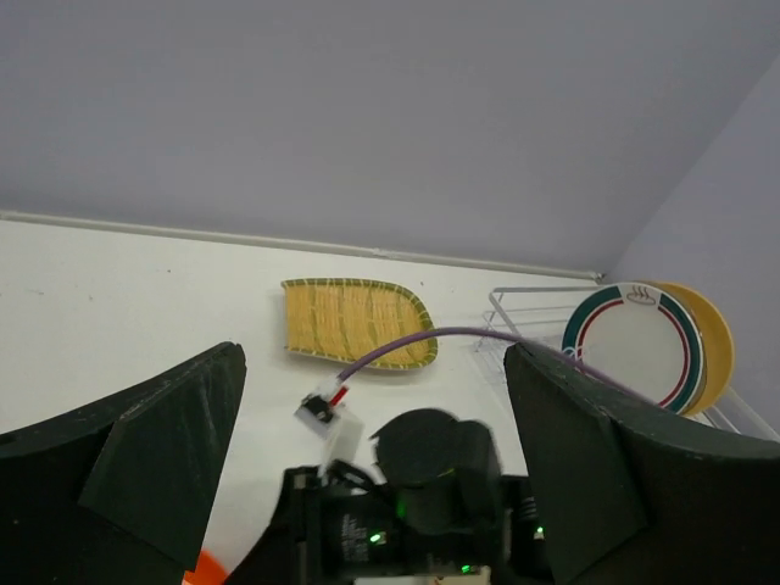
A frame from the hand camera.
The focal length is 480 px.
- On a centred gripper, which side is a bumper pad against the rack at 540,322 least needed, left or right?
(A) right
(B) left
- (B)
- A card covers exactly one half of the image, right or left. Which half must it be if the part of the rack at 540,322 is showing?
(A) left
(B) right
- (A)
